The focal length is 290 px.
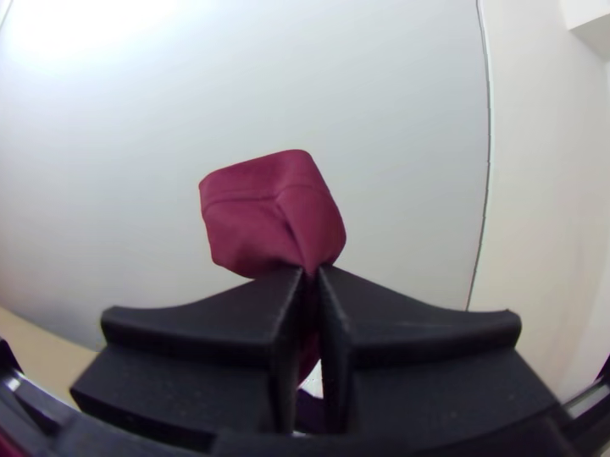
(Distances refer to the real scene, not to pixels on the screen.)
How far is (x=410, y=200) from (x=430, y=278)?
226mm

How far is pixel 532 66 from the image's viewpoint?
1.997 ft

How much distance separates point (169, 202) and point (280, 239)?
2.010 ft

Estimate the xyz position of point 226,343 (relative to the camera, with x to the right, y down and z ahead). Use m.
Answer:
(-0.011, 0.017, 0.039)

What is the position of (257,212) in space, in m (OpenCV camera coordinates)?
(-0.019, -0.006, 0.113)

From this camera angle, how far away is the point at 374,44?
59.8 centimetres

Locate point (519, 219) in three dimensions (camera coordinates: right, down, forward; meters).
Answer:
(0.661, -0.007, 0.722)

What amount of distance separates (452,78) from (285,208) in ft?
2.520

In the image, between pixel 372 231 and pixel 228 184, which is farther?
pixel 372 231

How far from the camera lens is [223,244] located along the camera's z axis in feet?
0.389

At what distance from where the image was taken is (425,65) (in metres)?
0.619

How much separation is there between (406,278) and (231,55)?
703 mm

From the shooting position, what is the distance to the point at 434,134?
0.659m

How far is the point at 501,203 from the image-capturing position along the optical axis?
70.6cm

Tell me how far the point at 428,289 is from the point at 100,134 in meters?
0.958

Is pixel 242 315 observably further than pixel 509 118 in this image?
No

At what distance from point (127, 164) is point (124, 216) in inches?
5.05

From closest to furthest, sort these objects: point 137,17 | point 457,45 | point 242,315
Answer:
point 242,315 → point 137,17 → point 457,45

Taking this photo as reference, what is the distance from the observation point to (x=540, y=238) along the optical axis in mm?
726

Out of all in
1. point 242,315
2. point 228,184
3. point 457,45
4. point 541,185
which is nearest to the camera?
point 242,315

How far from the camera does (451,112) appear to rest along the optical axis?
0.652 m

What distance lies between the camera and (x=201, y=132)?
0.608 m

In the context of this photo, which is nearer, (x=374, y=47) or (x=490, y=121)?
(x=374, y=47)
